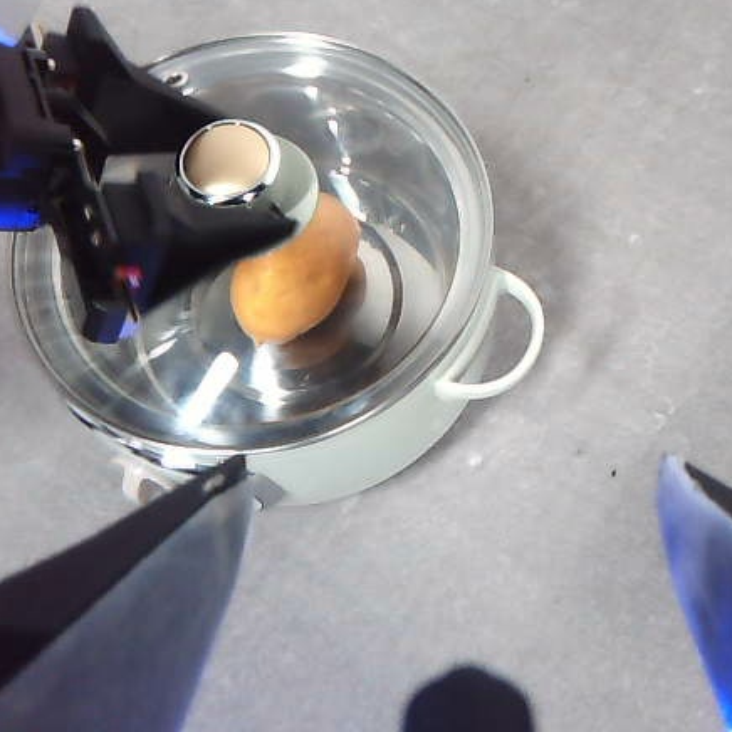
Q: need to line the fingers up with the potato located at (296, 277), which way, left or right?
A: left
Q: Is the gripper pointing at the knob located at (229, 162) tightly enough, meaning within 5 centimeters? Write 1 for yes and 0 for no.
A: 0
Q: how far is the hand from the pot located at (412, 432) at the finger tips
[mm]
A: about 267 millimeters
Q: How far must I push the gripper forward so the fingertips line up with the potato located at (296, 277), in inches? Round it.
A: about 11 inches
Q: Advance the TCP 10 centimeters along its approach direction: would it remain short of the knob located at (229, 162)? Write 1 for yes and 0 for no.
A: 1
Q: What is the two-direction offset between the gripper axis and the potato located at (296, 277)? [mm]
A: left by 86 millimeters; down by 50 millimeters
